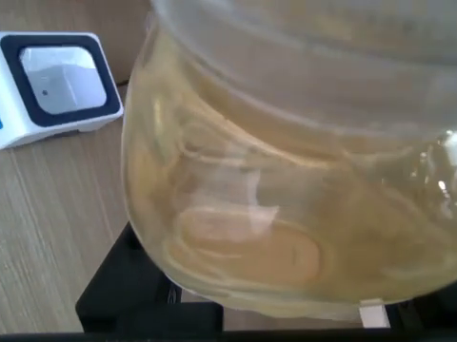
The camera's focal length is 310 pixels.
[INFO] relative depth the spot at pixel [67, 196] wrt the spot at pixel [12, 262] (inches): 2
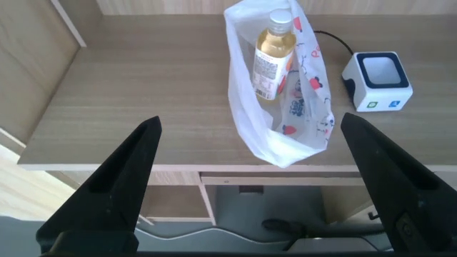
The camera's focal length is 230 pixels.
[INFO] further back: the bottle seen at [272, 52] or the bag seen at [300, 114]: bag
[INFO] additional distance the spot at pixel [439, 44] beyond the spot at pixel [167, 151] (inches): 7
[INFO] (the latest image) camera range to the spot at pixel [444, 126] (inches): 19
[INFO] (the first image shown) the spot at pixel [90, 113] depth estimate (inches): 13
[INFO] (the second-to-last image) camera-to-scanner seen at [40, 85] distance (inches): 12
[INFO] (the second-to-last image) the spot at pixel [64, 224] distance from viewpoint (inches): 14
